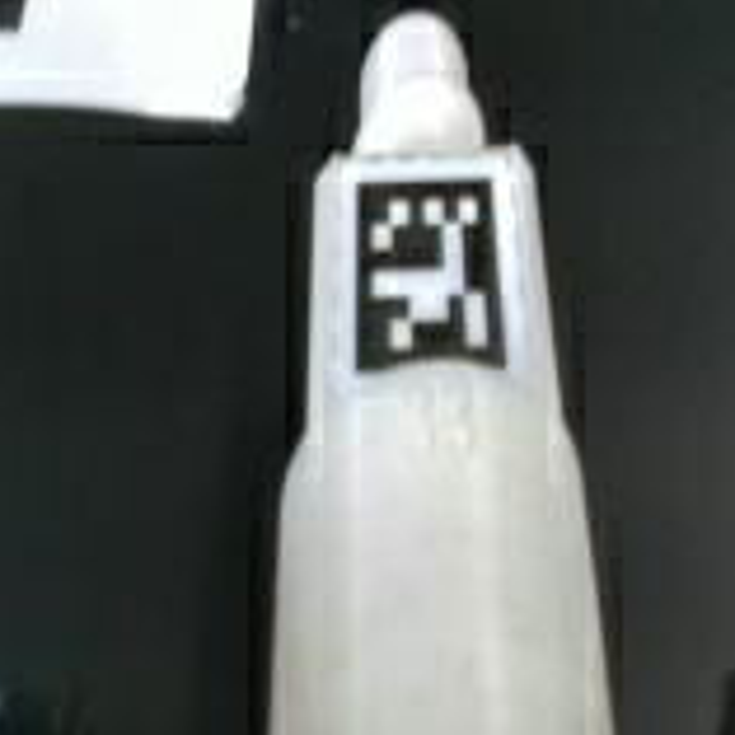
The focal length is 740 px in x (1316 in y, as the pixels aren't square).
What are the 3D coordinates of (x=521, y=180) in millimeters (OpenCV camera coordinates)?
(22, -15, 106)

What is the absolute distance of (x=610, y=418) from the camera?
0.436ft

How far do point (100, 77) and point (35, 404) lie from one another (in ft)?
0.14

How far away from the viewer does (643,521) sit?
5.03 inches

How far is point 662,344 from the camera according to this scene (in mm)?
137

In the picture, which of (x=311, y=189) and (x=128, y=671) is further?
(x=311, y=189)

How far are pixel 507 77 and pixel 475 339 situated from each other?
6.8cm

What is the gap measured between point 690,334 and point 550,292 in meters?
0.03

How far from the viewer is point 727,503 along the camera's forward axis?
0.421 ft

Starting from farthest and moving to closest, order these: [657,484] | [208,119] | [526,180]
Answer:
[208,119], [657,484], [526,180]

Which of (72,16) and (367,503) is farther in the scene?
(72,16)

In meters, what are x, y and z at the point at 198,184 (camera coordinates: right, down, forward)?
(-0.034, -0.021, 0.148)

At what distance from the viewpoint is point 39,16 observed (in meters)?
0.16

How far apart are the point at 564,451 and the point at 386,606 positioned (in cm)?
2.7

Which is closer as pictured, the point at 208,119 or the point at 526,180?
the point at 526,180

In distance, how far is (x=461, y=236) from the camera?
0.336ft

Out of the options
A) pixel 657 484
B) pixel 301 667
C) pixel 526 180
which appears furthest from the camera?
pixel 657 484

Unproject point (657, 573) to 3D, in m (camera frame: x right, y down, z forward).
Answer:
(0.049, 0.020, 0.125)

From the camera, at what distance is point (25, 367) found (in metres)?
0.14

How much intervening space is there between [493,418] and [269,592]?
5.2cm

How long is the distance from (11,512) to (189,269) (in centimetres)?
4.0

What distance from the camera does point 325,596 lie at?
0.09 metres

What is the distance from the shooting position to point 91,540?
0.13 meters
